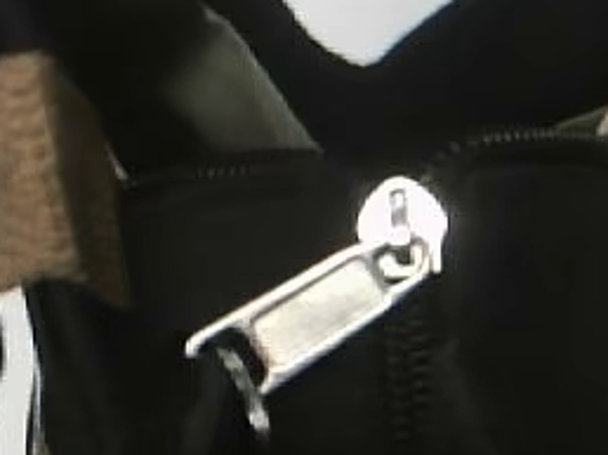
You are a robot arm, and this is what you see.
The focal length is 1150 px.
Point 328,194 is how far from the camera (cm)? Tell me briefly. Its depth is about 12.2 cm.
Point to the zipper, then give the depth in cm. 319,307, 11.8 cm
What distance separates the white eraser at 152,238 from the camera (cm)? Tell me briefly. I can't spot any white eraser.
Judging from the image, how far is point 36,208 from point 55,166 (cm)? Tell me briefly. Somewhere around 0.4 cm.
